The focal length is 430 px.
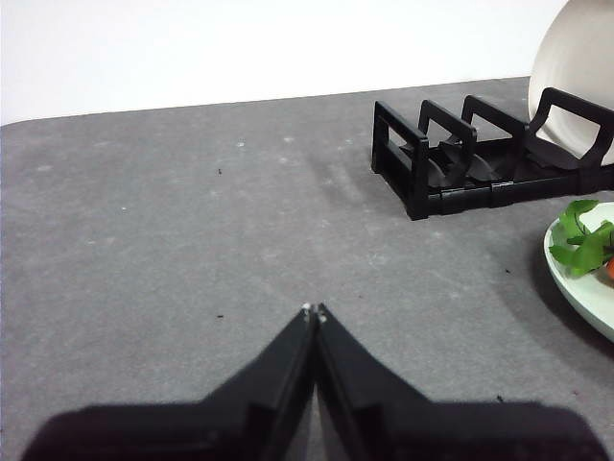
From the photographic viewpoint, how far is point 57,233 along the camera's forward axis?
39.9 cm

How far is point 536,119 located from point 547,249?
253 mm

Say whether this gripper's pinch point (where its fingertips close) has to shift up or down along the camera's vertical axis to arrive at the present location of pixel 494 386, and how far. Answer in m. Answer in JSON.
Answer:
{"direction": "down", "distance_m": 0.063}

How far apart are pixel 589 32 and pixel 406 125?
10.43 inches

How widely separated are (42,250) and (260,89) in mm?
460

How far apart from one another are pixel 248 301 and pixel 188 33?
1.686 ft

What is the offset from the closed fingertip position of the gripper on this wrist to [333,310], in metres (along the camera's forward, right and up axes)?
(0.174, 0.014, -0.029)

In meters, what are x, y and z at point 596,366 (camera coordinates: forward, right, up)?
(0.262, 0.169, -0.081)

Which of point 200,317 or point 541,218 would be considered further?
point 541,218

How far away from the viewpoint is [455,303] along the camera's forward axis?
311 mm

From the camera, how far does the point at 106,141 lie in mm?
588

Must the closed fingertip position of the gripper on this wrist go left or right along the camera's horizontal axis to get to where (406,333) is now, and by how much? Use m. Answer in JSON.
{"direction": "right", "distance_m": 0.061}

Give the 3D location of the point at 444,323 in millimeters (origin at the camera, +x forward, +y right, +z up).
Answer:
(295, 88, -62)

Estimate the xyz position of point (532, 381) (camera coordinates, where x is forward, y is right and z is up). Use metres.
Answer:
(0.254, 0.127, -0.087)

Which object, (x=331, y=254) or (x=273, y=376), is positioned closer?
(x=273, y=376)

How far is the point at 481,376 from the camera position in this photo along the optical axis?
0.848ft

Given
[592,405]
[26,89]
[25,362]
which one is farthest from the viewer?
[26,89]

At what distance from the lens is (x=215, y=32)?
26.47 inches

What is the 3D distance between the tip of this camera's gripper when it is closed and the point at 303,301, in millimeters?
186

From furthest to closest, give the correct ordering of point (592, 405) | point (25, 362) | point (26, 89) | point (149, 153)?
point (26, 89) > point (149, 153) > point (25, 362) > point (592, 405)

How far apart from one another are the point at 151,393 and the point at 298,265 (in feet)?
0.47

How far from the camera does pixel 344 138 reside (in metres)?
0.58

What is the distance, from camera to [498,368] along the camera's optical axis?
0.862ft

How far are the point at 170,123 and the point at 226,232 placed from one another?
0.33 meters

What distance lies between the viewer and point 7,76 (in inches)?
25.03

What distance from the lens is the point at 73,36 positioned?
2.068 feet

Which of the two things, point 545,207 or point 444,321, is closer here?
point 444,321
